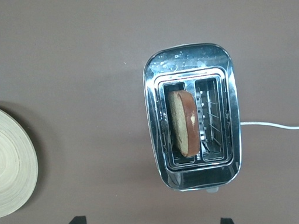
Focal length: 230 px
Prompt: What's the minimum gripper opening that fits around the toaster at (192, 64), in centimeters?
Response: around 15.2 centimeters

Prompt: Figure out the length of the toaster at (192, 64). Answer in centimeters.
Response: around 24.6 centimeters

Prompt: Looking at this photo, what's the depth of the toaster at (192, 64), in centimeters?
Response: around 36.0 centimeters

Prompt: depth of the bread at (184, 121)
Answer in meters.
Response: around 0.333 meters

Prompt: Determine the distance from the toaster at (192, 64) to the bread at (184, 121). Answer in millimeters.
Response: around 99 millimeters

